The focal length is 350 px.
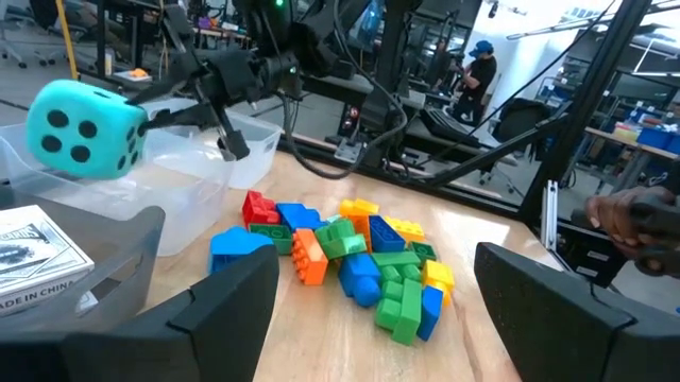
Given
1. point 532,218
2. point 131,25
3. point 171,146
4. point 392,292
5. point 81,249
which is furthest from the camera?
point 131,25

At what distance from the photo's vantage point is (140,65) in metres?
3.959

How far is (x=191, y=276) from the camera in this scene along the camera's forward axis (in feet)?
1.082

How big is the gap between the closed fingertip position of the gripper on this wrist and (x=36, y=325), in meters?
0.176

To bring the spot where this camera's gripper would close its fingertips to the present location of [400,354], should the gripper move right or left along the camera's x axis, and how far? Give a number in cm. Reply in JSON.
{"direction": "right", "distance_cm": 4.1}

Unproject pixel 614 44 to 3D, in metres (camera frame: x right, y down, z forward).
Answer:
(0.476, -0.264, 0.595)

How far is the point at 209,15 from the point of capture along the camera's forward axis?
15.058 ft

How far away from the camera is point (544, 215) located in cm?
68.0

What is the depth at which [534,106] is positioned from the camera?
384.3 cm

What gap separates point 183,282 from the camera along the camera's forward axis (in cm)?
32.0

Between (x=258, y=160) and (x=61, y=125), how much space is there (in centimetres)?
25.2

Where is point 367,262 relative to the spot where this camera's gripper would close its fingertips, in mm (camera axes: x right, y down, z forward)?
(16, 54, 261)

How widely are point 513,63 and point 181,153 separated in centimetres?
435.3

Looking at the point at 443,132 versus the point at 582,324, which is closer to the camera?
the point at 582,324

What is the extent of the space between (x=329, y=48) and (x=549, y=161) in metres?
0.507

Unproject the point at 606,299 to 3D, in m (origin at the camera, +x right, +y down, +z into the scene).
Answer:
(0.052, 0.021, 0.067)

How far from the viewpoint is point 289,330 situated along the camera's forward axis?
30.0 centimetres

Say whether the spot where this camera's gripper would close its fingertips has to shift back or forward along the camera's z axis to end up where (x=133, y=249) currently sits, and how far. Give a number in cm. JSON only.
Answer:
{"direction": "forward", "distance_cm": 12.6}

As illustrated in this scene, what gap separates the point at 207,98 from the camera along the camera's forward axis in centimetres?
39.3

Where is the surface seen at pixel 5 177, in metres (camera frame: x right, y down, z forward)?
(-0.327, -0.016, 0.331)

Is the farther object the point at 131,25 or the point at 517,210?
the point at 131,25

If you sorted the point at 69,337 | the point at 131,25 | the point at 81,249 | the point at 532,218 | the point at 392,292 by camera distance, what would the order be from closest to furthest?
the point at 69,337, the point at 81,249, the point at 392,292, the point at 532,218, the point at 131,25

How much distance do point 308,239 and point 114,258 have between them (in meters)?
0.196

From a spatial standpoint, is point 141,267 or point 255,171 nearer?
point 141,267

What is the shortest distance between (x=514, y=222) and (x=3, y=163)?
804 millimetres

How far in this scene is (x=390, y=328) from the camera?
32.3 centimetres

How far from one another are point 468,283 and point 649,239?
19.4 centimetres
